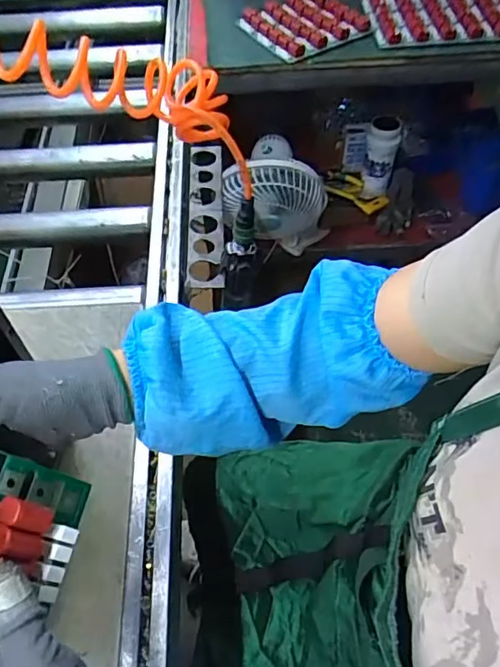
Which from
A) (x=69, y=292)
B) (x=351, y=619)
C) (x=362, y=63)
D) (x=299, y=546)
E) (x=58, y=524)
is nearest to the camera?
(x=58, y=524)

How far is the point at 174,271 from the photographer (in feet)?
2.206

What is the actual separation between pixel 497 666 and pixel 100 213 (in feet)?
2.255

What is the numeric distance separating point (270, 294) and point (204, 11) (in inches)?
21.18

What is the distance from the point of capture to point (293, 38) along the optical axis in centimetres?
89.8

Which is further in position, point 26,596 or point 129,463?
point 129,463

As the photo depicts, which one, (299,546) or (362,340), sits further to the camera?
(299,546)

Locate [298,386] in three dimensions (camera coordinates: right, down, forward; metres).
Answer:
(0.036, 0.040, 0.397)

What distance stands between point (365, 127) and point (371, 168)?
12.8 centimetres

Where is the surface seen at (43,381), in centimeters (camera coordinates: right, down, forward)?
(-13.5, 3.1, 34.2)

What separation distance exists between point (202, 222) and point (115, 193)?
18.57 inches

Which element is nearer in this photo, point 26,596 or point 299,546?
point 26,596

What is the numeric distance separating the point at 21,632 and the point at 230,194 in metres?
0.833

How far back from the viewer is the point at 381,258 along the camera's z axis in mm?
1252

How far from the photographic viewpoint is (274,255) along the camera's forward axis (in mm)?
1189

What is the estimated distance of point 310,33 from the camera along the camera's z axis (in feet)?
2.951

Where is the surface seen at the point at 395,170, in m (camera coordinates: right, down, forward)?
(0.321, -0.357, 1.230)

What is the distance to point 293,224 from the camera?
1071mm

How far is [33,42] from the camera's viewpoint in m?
0.478

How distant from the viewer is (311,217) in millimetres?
1069

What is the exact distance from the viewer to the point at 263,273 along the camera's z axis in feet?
3.929

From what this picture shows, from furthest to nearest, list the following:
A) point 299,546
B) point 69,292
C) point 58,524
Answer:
point 69,292
point 299,546
point 58,524

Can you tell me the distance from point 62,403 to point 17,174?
2.040 ft
